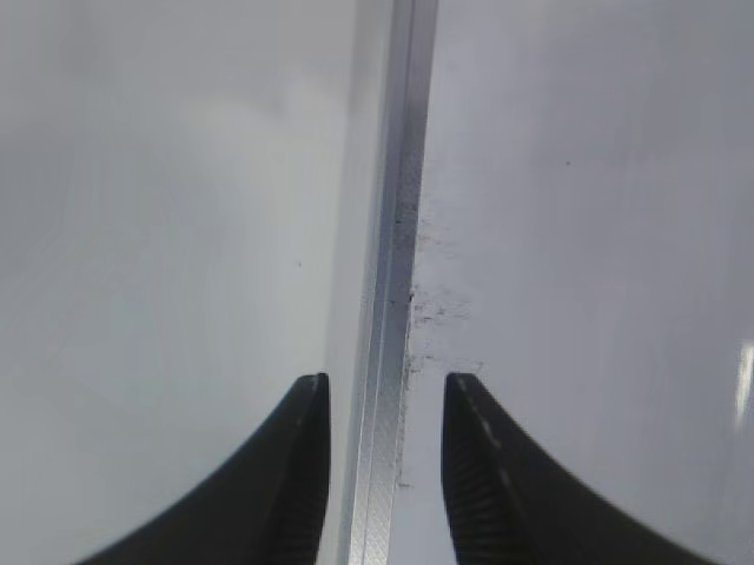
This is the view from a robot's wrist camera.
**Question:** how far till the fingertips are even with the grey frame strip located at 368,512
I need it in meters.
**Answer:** 0.086

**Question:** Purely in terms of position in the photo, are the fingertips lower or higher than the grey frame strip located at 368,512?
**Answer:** higher

